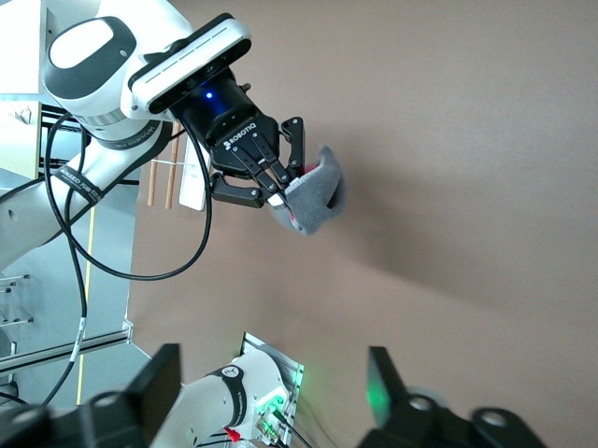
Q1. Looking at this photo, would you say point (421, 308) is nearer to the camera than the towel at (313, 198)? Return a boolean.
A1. false

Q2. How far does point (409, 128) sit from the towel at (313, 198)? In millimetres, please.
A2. Roughly 369 millimetres in a straight line.

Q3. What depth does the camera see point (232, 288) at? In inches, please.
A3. The depth is 38.5 inches.

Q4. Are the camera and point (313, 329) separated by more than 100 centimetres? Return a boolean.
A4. false

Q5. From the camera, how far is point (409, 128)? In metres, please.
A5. It's 0.674 metres away.

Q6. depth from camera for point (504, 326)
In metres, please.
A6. Close to 0.586 metres.

